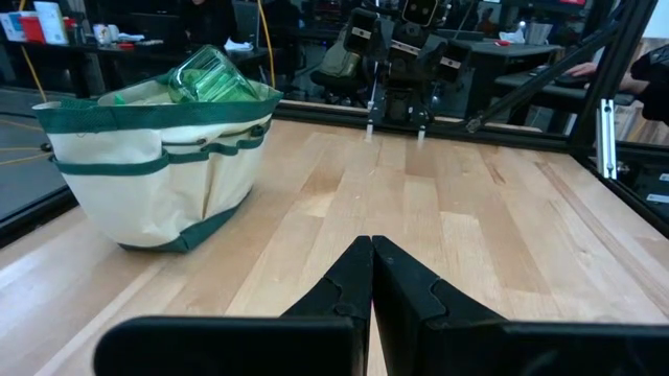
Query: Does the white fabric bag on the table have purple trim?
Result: No, its trim is green.
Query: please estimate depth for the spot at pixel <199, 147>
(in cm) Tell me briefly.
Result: Its depth is about 30.4 cm.
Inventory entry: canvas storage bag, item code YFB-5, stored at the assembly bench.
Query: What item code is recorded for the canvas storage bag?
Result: The recorded item code is YFB-5.
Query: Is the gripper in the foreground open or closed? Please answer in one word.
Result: Closed
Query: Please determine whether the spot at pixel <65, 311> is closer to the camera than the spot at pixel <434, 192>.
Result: yep
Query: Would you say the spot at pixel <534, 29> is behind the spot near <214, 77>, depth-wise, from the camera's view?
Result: yep
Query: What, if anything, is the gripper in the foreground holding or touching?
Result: The gripper does not appear to be holding any object.
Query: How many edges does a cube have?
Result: A cube has twelve edges.
